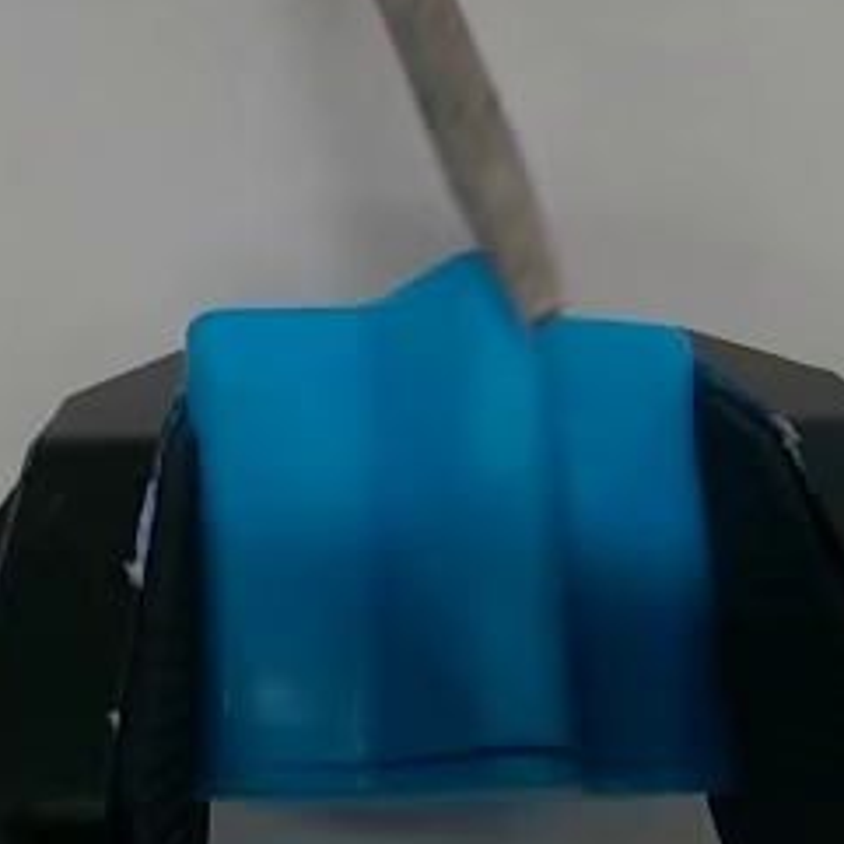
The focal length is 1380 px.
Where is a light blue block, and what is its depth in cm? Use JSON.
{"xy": [450, 541], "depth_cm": 7.6}
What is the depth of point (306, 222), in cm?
10.9
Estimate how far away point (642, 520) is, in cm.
8.0
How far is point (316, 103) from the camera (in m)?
0.113
